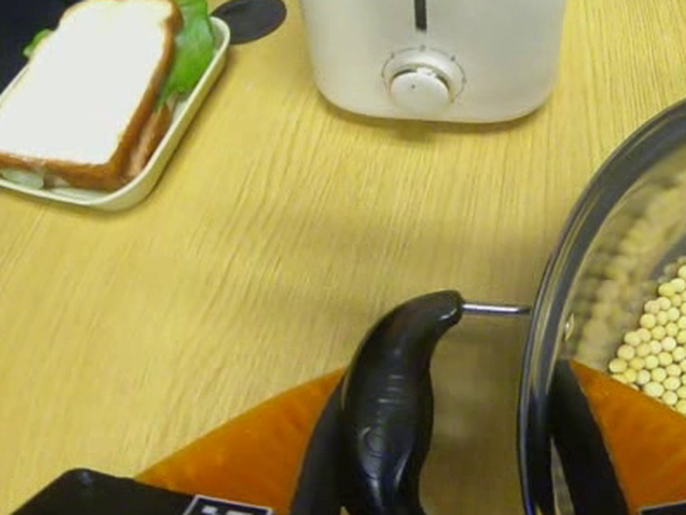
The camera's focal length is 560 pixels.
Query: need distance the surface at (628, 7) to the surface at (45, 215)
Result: I'd say 36.5 cm.
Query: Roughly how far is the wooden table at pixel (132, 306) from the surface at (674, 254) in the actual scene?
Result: Around 22.1 cm, point to point.
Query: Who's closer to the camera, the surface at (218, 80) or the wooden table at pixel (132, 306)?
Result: Looks like the wooden table at pixel (132, 306).
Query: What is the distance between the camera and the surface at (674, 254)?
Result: Roughly 18.6 cm from the viewpoint.
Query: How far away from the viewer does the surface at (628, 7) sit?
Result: It's 27.6 cm away.
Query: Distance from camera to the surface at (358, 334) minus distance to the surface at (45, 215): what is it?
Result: That's about -4.9 cm.
